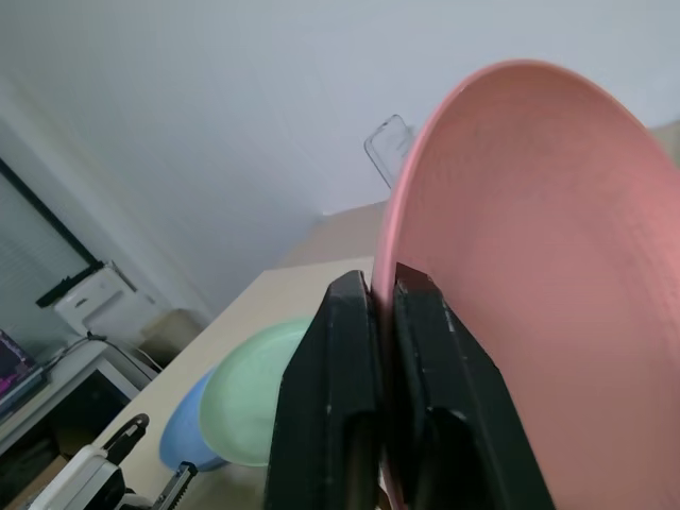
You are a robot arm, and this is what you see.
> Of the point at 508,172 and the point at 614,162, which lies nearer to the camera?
point at 508,172
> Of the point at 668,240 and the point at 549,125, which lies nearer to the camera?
point at 549,125
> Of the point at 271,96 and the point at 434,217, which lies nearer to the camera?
point at 434,217
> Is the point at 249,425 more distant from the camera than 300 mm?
yep
